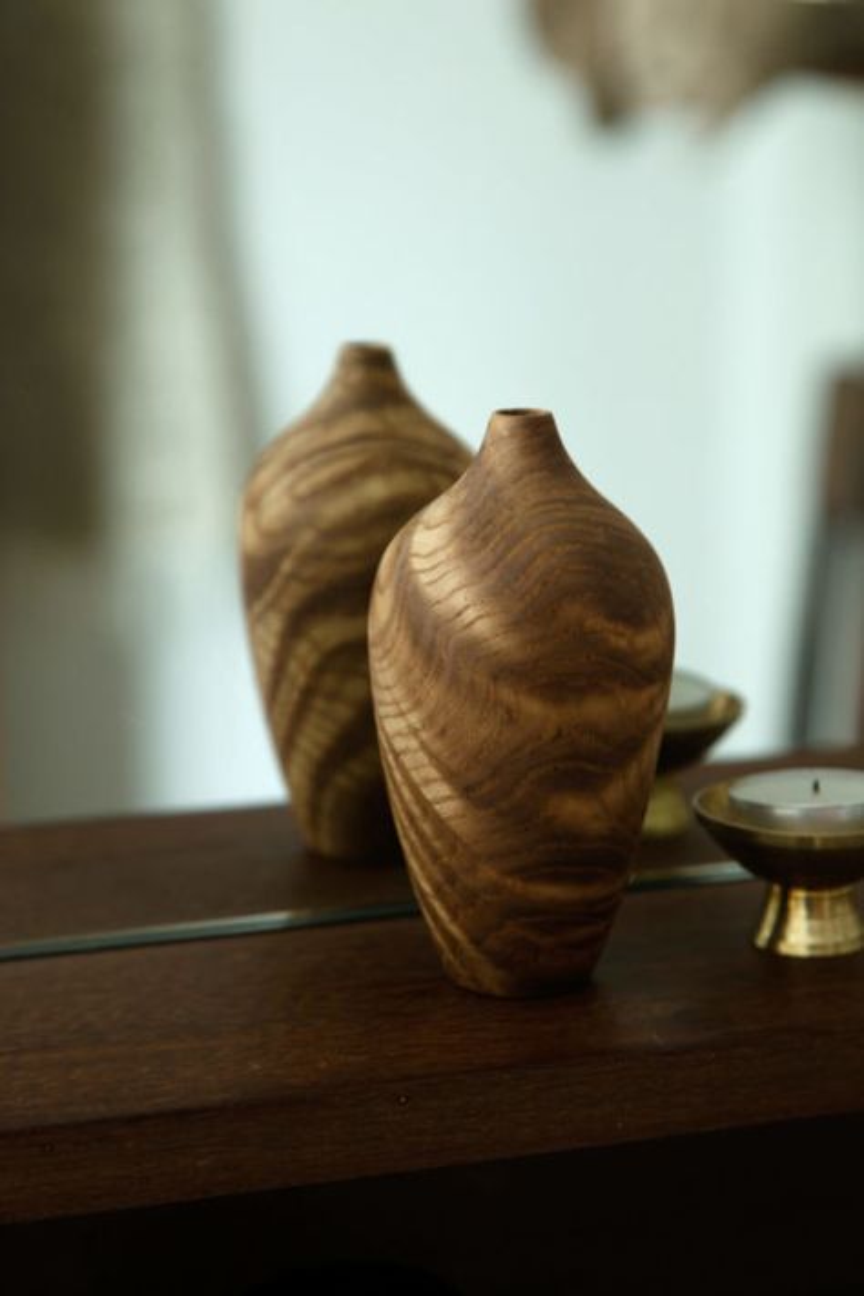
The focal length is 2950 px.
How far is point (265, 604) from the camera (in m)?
0.73
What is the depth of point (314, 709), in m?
0.74
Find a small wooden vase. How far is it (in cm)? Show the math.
Pixel: (518, 706)
Opposite edges: (518, 990), (524, 411)
Span in the image = √((524 - 518)² + (990 - 411)²) = 579 px
Physical span ≈ 12.4 cm
Depth = focal length × physical span / span in the image = 2950 × 12.4 / 579 = 63.2 cm
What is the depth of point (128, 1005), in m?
0.66
